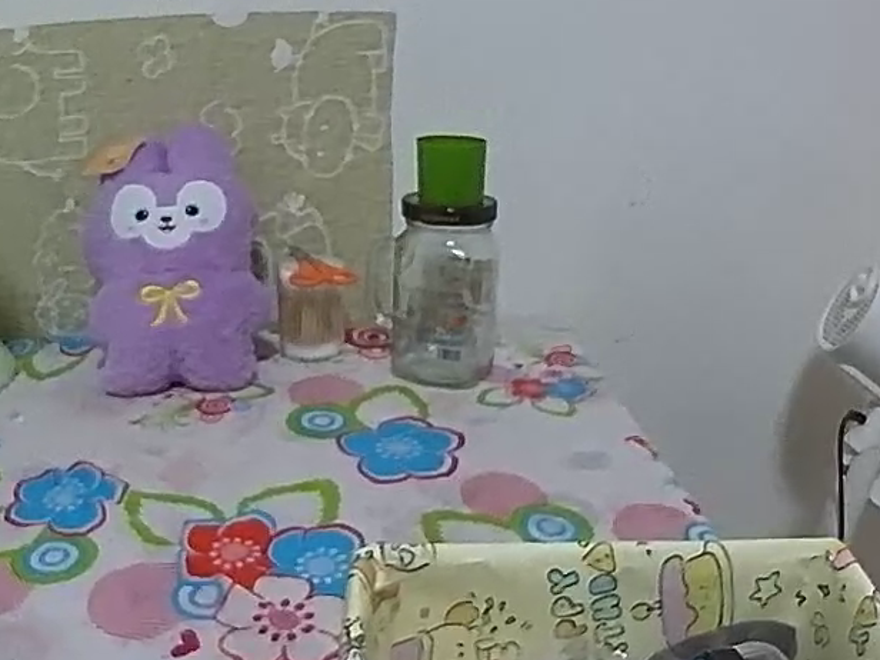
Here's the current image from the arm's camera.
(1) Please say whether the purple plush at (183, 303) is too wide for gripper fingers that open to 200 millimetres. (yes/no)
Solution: No.
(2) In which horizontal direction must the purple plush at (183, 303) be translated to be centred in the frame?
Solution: Right.
